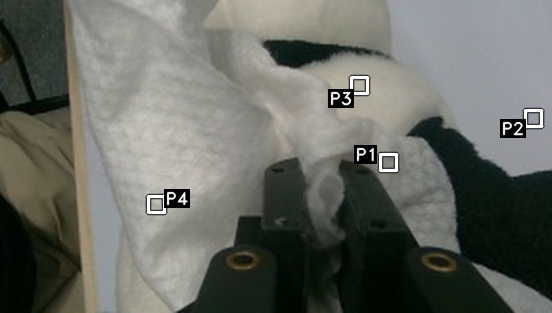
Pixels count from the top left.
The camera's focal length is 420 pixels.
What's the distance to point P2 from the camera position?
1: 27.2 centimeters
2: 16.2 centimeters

1

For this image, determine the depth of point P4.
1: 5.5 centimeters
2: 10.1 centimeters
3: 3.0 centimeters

2

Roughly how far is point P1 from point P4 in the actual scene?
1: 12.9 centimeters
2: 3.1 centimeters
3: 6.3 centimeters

3

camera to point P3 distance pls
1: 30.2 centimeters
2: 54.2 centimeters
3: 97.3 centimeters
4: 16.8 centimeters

4

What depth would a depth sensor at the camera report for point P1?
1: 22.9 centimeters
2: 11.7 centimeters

2

